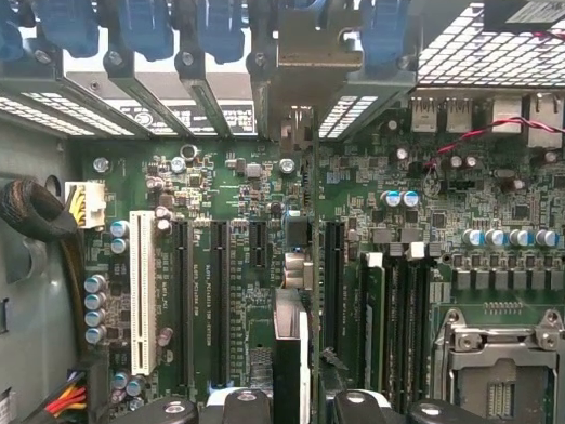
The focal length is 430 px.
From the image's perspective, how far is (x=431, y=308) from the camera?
23.4cm

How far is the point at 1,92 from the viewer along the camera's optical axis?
0.133 metres

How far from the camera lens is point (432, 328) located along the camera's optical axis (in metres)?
0.233

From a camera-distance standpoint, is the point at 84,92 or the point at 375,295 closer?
the point at 84,92

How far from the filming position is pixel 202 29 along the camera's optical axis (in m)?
0.110

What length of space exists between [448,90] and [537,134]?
4.8 centimetres

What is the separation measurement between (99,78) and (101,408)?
0.170 metres

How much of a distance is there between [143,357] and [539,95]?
23.4 centimetres

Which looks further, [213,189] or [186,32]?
[213,189]

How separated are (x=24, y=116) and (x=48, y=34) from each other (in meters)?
0.073

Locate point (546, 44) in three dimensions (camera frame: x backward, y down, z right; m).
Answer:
(-0.148, -0.057, 0.090)

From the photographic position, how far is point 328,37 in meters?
0.118

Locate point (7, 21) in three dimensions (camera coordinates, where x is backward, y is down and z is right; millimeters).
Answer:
(-110, -50, -71)

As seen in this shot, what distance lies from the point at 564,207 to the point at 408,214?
0.287 feet

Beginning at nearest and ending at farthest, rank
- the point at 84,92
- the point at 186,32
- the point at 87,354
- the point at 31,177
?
1. the point at 186,32
2. the point at 84,92
3. the point at 31,177
4. the point at 87,354

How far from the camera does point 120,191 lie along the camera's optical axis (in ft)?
0.747

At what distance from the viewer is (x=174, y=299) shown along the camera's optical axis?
228mm

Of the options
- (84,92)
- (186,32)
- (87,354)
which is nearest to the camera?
(186,32)

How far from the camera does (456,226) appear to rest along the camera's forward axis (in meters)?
0.234

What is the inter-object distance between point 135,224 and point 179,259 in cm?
2.9

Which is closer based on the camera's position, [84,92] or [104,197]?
[84,92]

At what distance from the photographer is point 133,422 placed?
0.090 m

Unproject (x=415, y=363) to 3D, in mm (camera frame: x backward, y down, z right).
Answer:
(-231, 84, 73)
